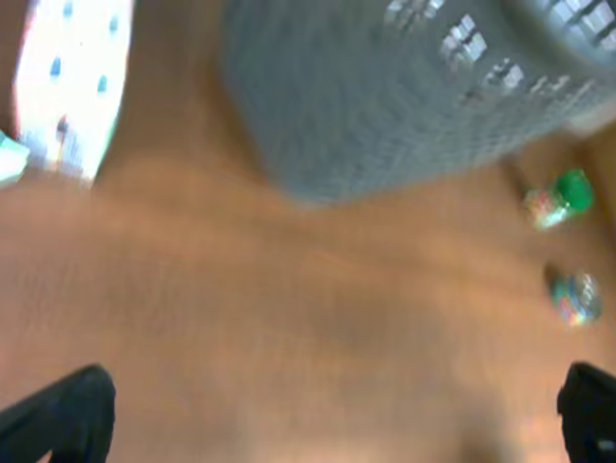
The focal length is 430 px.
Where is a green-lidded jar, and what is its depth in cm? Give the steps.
Position in the image: (557, 203)
Opposite edges: (530, 215), (590, 185)
Size in pixels = √((590 - 530)² + (215 - 185)²) = 67 px
Physical size ≈ 10.5 cm
Distance = focal length × physical size / size in pixels = 430 × 10.5 / 67 = 67.4 cm
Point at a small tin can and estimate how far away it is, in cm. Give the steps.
Position in the image: (578, 300)
Opposite edges: (571, 277), (584, 323)
Size in pixels = √((584 - 571)² + (323 - 277)²) = 48 px
Physical size ≈ 7.2 cm
Distance = focal length × physical size / size in pixels = 430 × 7.2 / 48 = 64.5 cm
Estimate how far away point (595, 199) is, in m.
0.958
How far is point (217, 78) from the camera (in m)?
0.425
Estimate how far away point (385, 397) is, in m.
0.400
